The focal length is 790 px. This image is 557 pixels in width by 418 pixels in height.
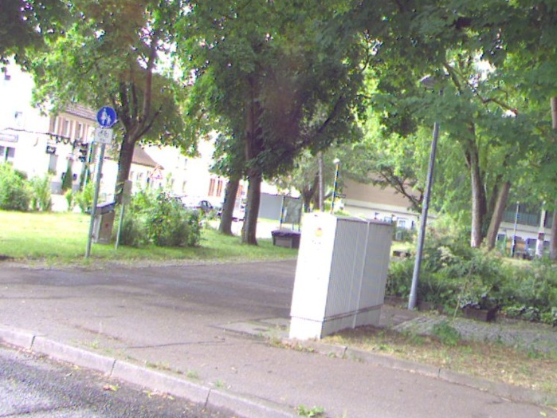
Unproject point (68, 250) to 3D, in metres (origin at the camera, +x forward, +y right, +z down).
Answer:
(16.61, -4.20, 0.80)

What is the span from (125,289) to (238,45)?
11.8 m

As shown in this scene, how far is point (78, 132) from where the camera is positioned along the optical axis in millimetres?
65706

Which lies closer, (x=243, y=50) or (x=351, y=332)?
(x=351, y=332)

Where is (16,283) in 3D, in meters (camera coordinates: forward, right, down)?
(11.12, -3.49, 0.97)

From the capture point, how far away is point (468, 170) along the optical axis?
41588mm

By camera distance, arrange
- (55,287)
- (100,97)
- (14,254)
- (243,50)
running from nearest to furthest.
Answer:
(55,287) < (14,254) < (243,50) < (100,97)

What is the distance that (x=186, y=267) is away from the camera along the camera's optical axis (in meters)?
17.4

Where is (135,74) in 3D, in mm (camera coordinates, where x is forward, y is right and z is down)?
(30872, -5360, -4956)

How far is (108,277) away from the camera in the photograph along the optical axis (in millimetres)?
13662

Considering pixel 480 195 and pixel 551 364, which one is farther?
pixel 480 195

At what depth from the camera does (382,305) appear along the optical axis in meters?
10.3

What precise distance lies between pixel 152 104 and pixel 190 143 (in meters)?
6.15

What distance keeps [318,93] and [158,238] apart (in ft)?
23.4

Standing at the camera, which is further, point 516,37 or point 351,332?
point 351,332

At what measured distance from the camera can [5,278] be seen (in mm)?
11466

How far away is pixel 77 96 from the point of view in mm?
30230

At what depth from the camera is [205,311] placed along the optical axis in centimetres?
1048

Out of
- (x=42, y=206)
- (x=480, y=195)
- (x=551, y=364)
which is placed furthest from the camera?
(x=480, y=195)

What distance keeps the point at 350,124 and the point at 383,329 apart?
19060 mm

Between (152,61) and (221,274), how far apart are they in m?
16.3

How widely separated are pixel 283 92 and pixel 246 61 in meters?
2.97

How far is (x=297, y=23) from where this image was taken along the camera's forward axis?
13622 mm
